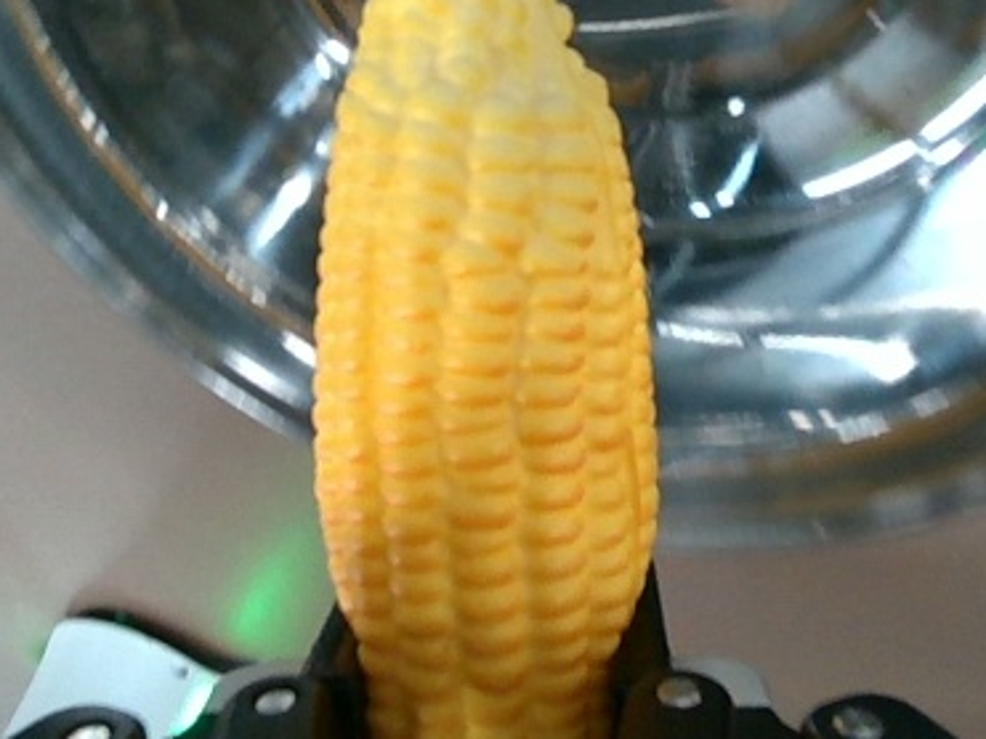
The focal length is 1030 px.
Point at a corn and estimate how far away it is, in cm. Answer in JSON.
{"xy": [487, 389], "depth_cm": 12.1}
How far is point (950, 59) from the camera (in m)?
0.247
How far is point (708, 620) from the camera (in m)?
0.458
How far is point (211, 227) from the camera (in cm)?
24.3
